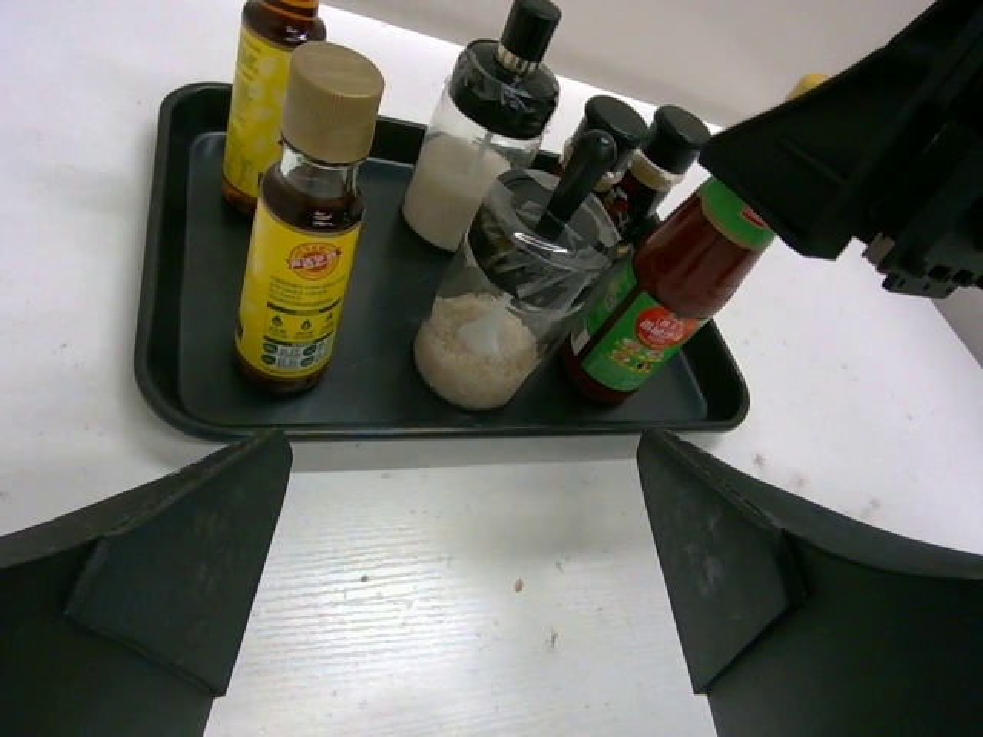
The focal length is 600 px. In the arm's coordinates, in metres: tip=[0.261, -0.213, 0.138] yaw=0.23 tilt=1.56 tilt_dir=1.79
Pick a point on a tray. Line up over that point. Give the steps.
Tray: pixel (377, 398)
Where the gripper would land: (344, 602)
Gap right in the image ≈ 0.002 m
Gap up in the image ≈ 0.100 m
Image right, in the arm's axes = (cos(yaw), sin(yaw)) = (cos(0.23), sin(0.23)) = (0.974, 0.228)
Image up, in the arm's axes = (-sin(yaw), cos(yaw)) = (-0.228, 0.974)
Move = gap right × image right + gap up × image up = 0.002 × (0.974, 0.228) + 0.100 × (-0.228, 0.974) = (-0.021, 0.098) m
Target = tip + move = (0.261, -0.213) + (-0.021, 0.098) = (0.240, -0.115) m
Distance to move = √((-0.021)² + 0.098²) = 0.100 m
Lined up already (within 0.02 m)? 0.100 ≥ 0.02, so no
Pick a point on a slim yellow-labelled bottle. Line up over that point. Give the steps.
Slim yellow-labelled bottle: pixel (309, 211)
Where the gripper would land: (344, 602)
Gap right in the image ≈ -0.051 m
Gap up in the image ≈ 0.093 m
Image right, in the arm's axes = (cos(yaw), sin(yaw)) = (cos(0.23), sin(0.23)) = (0.974, 0.228)
Image up, in the arm's axes = (-sin(yaw), cos(yaw)) = (-0.228, 0.974)
Move = gap right × image right + gap up × image up = -0.051 × (0.974, 0.228) + 0.093 × (-0.228, 0.974) = (-0.071, 0.079) m
Target = tip + move = (0.261, -0.213) + (-0.071, 0.079) = (0.190, -0.134) m
Distance to move = √((-0.071)² + 0.079²) = 0.106 m
Lined up already (within 0.02 m)? 0.106 ≥ 0.02, so no
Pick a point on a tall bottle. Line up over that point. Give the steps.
Tall bottle: pixel (496, 106)
Where the gripper would land: (344, 602)
Gap right in the image ≈ 0.021 m
Gap up in the image ≈ 0.219 m
Image right, in the arm's axes = (cos(yaw), sin(yaw)) = (cos(0.23), sin(0.23)) = (0.974, 0.228)
Image up, in the arm's axes = (-sin(yaw), cos(yaw)) = (-0.228, 0.974)
Move = gap right × image right + gap up × image up = 0.021 × (0.974, 0.228) + 0.219 × (-0.228, 0.974) = (-0.029, 0.218) m
Target = tip + move = (0.261, -0.213) + (-0.029, 0.218) = (0.232, 0.005) m
Distance to move = √((-0.029)² + 0.218²) = 0.220 m
Lined up already (within 0.02 m)? 0.220 ≥ 0.02, so no
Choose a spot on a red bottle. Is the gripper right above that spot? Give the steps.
Red bottle: pixel (695, 261)
Where the gripper would land: (344, 602)
Gap right in the image ≈ 0.118 m
Gap up in the image ≈ 0.136 m
Image right, in the arm's axes = (cos(yaw), sin(yaw)) = (cos(0.23), sin(0.23)) = (0.974, 0.228)
Image up, in the arm's axes = (-sin(yaw), cos(yaw)) = (-0.228, 0.974)
Move = gap right × image right + gap up × image up = 0.118 × (0.974, 0.228) + 0.136 × (-0.228, 0.974) = (0.084, 0.159) m
Target = tip + move = (0.261, -0.213) + (0.084, 0.159) = (0.345, -0.054) m
Distance to move = √(0.084² + 0.159²) = 0.180 m
Lined up (within 0.02 m)? 0.180 ≥ 0.02, so no
